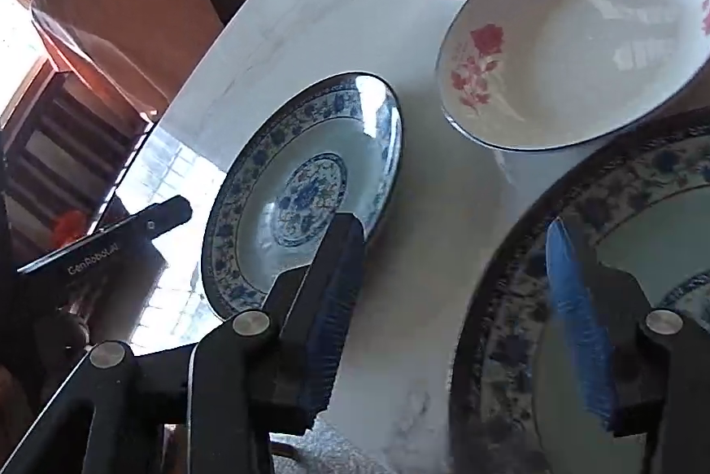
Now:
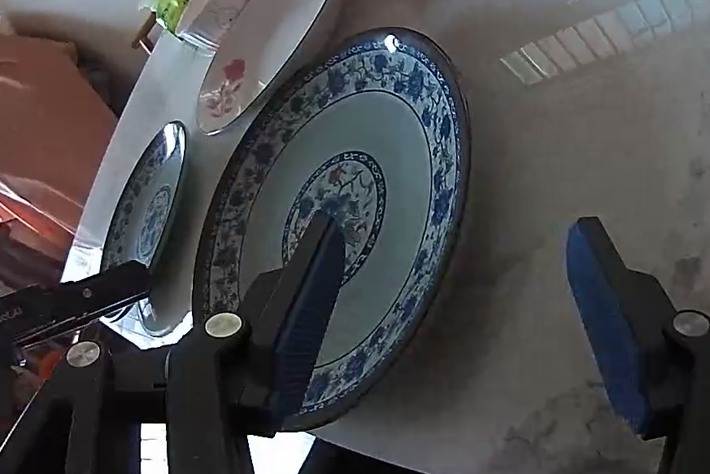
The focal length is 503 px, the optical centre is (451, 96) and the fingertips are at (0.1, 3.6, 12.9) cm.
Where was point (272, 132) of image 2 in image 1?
[614, 186]
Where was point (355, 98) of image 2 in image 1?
out of view
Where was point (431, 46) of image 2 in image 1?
out of view
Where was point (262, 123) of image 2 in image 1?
[599, 168]
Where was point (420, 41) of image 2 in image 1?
out of view
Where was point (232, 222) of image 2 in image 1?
[525, 300]
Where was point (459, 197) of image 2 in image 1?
out of view
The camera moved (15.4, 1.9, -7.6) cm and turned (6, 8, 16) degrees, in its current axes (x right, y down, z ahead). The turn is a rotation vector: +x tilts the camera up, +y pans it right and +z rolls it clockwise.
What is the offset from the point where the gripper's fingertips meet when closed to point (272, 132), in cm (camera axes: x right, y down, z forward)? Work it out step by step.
Same point in image 1: (614, 186)
Lens distortion: small
With the camera's turn undone = (614, 186) rotated by (-6, -8, -16) degrees = (568, 198)
Disparity in x = 568 − 272 = 296 px
Pixels from centre = 568 − 451 = 117 px
Depth = (focal length × move right − pixels from centre × move ahead) ÷ disparity = (503 × 15.4 − 117 × (-7.6)) ÷ 296 = (7746.2 − (-889.2)) ÷ 296 = 8635.4 ÷ 296 = 29.2 cm
Right of the camera ≈ -10.9 cm
Down from the camera ≈ 2.2 cm
Offset = (right, down, depth) − fingertips = (-10.9, 2.2, 29.2) − (0.1, 3.6, 12.9) = (-11.0, -1.4, 16.3) cm
Between the fingers? no
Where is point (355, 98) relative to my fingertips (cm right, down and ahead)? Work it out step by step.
Same point in image 1: out of view, so can't triangulate
Depth ≈ 26.6 cm
Right of the camera = (x − centre x) × depth ÷ focal length = (355 − 451) × 26.6 ÷ 503 = -5.1 cm
Down from the camera = (y − centre y) × depth ÷ focal length = (98 − 96) × 26.6 ÷ 503 = 0.1 cm
Offset = (right, down, depth) − fingertips = (-5.1, 0.1, 26.6) − (0.1, 3.6, 12.9) = (-5.2, -3.5, 13.7) cm
Between the fingers? no
